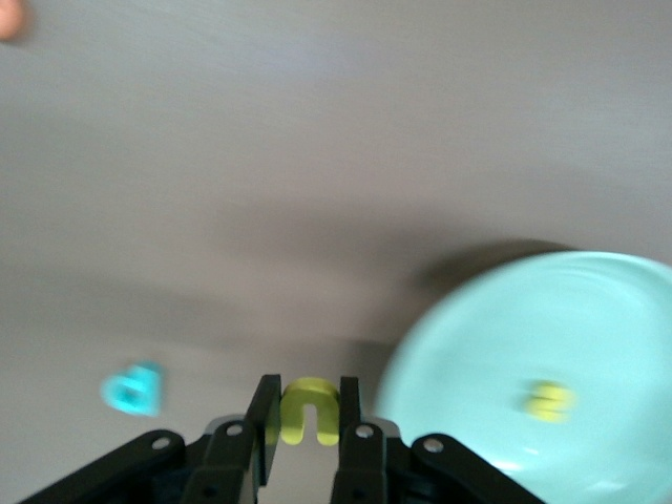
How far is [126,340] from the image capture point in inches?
9.12

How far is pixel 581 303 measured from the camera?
0.744ft

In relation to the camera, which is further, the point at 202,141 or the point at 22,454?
the point at 22,454

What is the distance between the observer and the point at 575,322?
0.232 meters

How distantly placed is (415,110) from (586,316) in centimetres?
15.2

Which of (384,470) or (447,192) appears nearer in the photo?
(384,470)

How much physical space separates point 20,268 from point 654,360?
36.5cm

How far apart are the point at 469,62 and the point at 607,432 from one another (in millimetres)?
240

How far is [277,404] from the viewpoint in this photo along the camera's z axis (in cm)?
14.8

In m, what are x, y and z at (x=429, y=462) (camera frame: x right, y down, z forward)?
(0.023, 0.053, 0.103)

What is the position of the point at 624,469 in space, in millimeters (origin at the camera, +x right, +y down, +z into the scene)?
(182, 138, 257)

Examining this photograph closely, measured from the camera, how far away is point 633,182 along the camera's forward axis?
0.218 meters

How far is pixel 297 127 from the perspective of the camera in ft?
0.667

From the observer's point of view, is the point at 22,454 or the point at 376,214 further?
the point at 22,454

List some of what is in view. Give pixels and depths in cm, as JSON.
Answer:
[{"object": "green plate", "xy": [609, 316], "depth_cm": 23.1}]

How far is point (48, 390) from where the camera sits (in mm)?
239

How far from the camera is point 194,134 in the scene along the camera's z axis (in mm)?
202

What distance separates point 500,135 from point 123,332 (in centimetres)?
23.2
